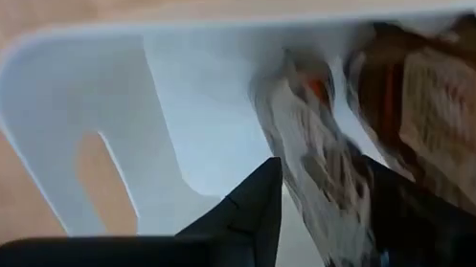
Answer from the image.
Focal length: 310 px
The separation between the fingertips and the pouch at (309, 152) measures 0.011 m.
